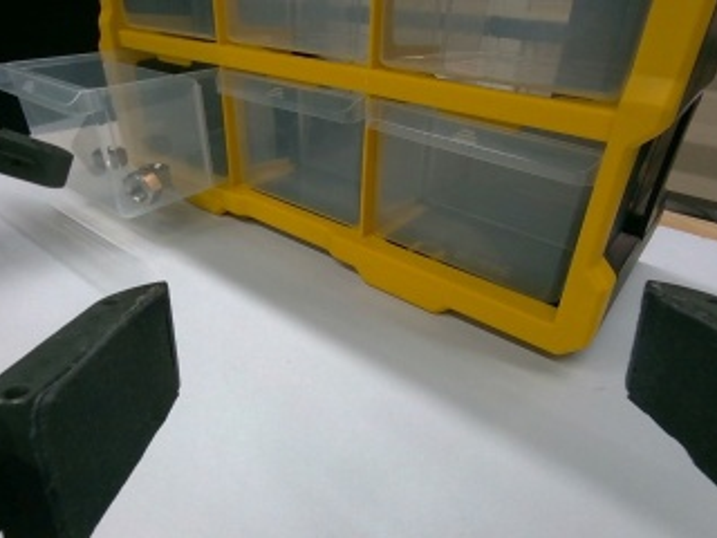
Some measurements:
Determine the distance from the point at (462, 350) to the pulled drawer at (126, 124). It's about 22.7 centimeters.
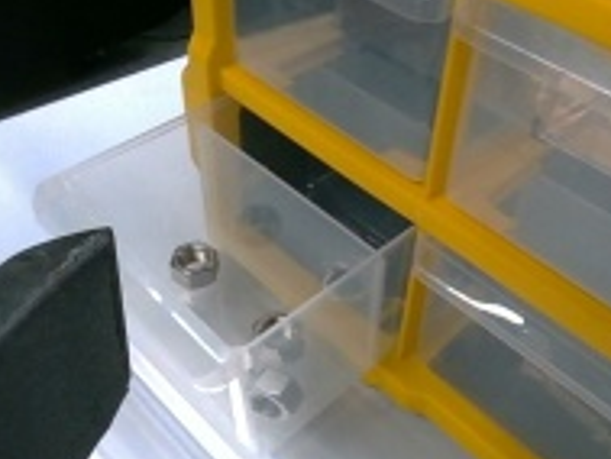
Determine the distance from the drawer at (269, 260) to the point at (525, 240). It's about 14.0 centimeters.
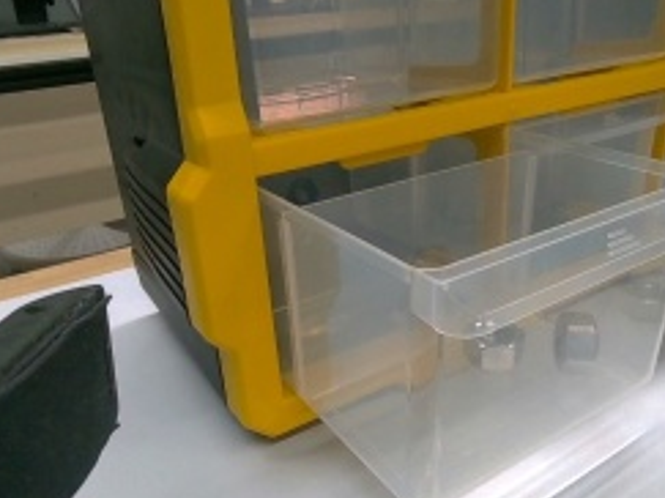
Determine the distance from the yellow organiser at (214, 217) to the point at (233, 441). It's about 10.1 centimeters.
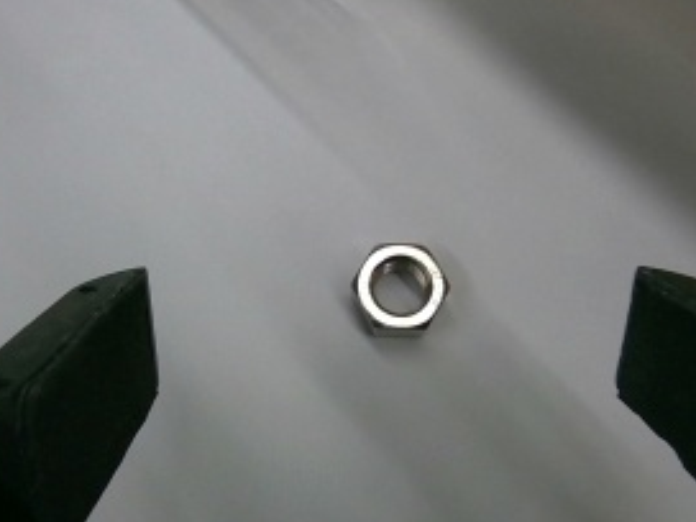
Determine the distance from the steel hex nut at (403, 287) to the point at (666, 95). It's about 9.3 centimeters.
